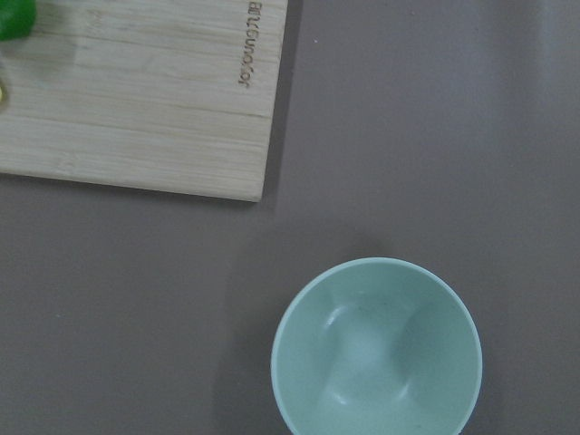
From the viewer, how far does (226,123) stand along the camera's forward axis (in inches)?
10.73

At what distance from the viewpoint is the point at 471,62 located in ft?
0.98

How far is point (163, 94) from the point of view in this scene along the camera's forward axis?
27.1cm

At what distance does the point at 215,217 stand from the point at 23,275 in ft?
0.42

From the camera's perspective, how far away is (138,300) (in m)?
0.27

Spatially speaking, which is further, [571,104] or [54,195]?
[571,104]

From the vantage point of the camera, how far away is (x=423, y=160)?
11.43 inches

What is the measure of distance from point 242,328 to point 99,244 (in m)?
0.11

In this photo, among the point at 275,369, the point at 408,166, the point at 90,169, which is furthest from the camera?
the point at 408,166

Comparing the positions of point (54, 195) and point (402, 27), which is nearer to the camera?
point (54, 195)

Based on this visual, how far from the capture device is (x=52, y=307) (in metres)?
0.27

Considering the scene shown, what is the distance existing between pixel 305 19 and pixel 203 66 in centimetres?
8.2

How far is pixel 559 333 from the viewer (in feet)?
0.93

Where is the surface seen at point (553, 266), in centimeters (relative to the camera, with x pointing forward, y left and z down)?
(28.8, -18.0, 3.2)

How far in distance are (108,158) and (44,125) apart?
45mm

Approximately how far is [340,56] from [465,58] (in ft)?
0.29

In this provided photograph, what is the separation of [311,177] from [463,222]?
0.11 m

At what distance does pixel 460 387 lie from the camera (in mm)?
245

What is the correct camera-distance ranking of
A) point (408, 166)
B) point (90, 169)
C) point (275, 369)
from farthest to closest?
point (408, 166), point (90, 169), point (275, 369)

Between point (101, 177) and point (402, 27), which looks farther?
point (402, 27)

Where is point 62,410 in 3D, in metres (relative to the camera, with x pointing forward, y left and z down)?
(0.264, 0.143, 0.120)

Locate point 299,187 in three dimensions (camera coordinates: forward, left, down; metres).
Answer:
(0.285, -0.006, -0.022)

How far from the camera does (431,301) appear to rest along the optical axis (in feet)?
0.85
